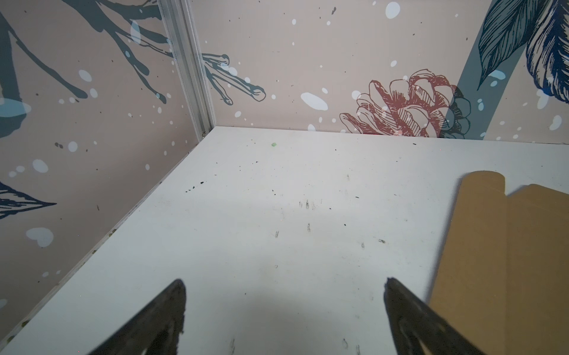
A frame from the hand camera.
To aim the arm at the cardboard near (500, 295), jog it 20.2 centimetres right and 8.9 centimetres down.
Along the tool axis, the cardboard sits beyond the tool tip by 5.3 centimetres.
